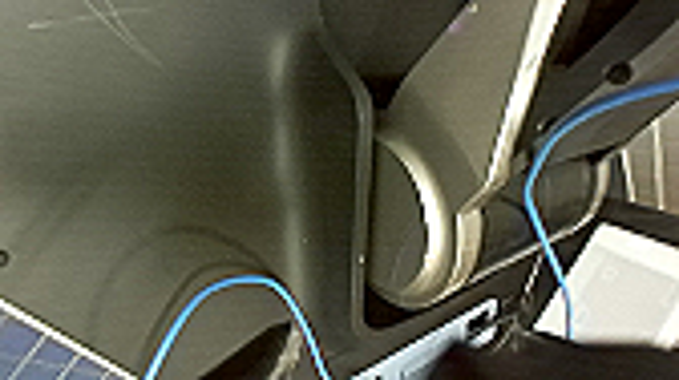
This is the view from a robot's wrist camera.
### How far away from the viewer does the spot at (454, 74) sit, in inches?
6.9

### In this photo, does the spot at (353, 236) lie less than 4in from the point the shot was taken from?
No.

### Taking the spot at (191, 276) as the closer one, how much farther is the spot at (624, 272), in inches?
21.9

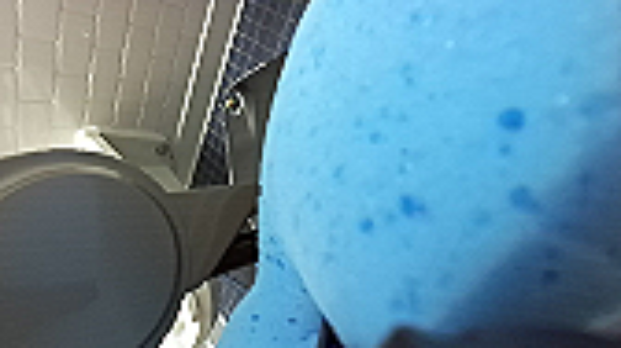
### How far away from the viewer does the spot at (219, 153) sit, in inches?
43.0

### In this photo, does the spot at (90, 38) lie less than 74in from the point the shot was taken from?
Yes.

